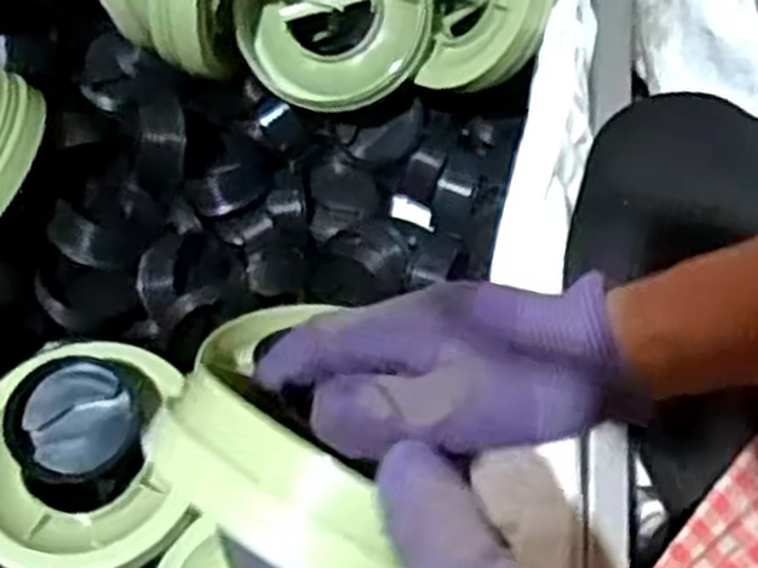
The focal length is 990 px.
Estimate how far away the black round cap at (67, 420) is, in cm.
55.9
